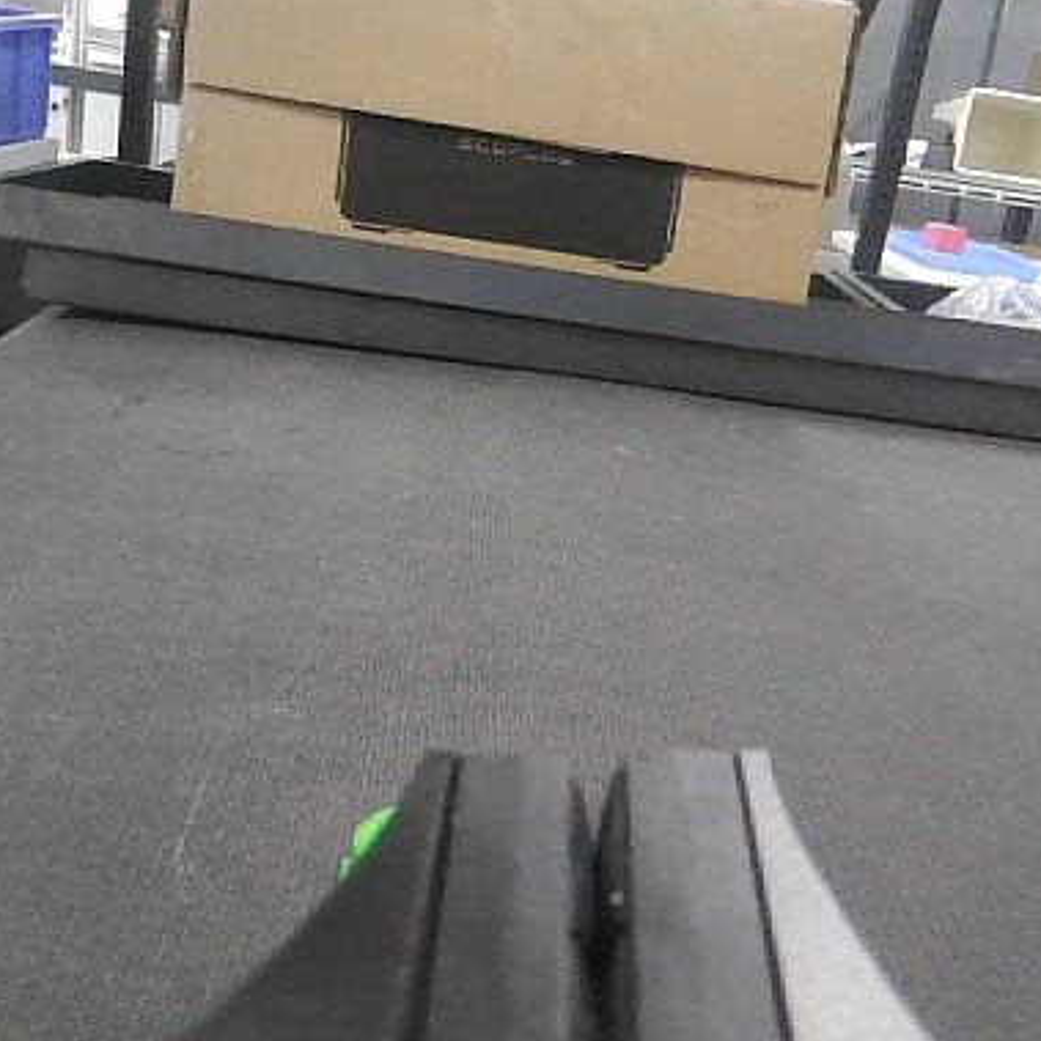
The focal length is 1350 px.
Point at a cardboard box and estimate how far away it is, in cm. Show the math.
Location: (402, 83)
Endpoints: (188, 49), (830, 156)
Size in pixels = √((830 − 188)² + (156 − 49)²) = 651 px
Actual size ≈ 45.5 cm
Distance = focal length × actual size / size in pixels = 1350 × 45.5 / 651 = 94.4 cm
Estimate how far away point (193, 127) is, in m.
0.95
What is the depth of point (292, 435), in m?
0.75
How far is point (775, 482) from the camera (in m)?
0.81
